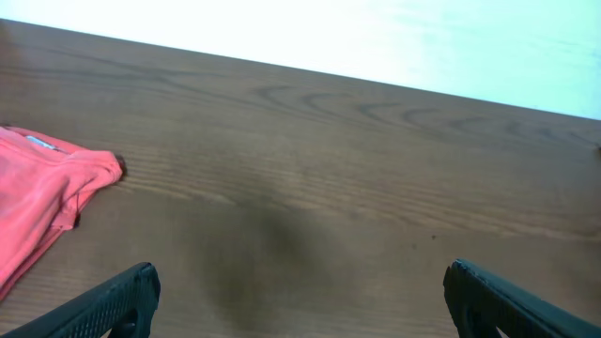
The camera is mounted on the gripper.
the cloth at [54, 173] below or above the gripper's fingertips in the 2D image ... Above.
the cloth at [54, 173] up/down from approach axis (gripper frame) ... 89 millimetres down.
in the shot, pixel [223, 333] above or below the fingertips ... Below.
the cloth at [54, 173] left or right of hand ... Left.
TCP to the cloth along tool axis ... 248 millimetres.
